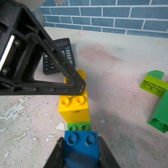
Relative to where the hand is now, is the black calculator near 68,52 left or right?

I'd say left.

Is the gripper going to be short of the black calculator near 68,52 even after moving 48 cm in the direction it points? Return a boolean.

False

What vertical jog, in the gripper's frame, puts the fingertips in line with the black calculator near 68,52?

3.3 cm up in the tool frame.

